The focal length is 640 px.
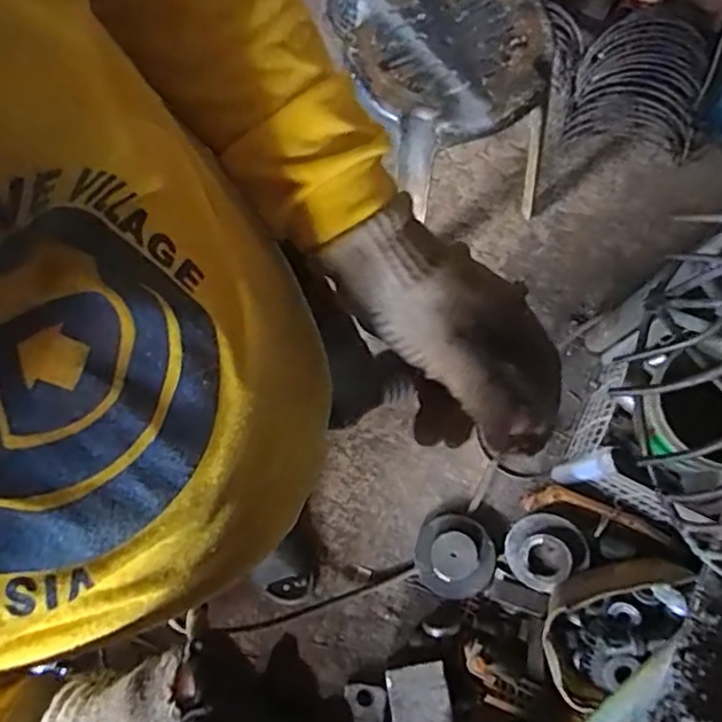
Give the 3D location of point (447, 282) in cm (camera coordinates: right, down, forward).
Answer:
(4.2, -3.8, 31.5)

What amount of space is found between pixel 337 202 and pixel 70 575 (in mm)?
202

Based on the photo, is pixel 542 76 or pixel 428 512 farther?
pixel 428 512

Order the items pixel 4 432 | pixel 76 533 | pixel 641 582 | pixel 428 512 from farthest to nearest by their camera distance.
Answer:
pixel 428 512, pixel 641 582, pixel 76 533, pixel 4 432

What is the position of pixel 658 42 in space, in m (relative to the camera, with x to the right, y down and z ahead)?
(0.594, -0.635, 1.283)

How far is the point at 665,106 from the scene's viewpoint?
1.283 metres

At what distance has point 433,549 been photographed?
1.170 m

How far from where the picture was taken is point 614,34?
1.341 metres

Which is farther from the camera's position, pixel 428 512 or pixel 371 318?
pixel 428 512

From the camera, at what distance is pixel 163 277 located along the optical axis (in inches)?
9.91

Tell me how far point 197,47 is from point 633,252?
123.8cm

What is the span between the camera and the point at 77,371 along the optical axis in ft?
0.752

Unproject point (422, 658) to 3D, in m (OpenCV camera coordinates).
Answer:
(0.106, 0.515, 1.112)

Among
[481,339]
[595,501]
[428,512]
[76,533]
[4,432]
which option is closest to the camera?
[4,432]

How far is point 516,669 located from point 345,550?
35.9 cm

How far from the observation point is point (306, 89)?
1.014ft

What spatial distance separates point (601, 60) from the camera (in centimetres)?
133.7

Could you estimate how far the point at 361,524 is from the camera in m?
1.234

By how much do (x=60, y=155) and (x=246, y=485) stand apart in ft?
0.535

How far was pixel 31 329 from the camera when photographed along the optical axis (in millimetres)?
216

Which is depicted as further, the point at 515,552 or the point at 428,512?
the point at 428,512

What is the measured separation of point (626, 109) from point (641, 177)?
0.152 m

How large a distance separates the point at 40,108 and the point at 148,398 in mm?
114
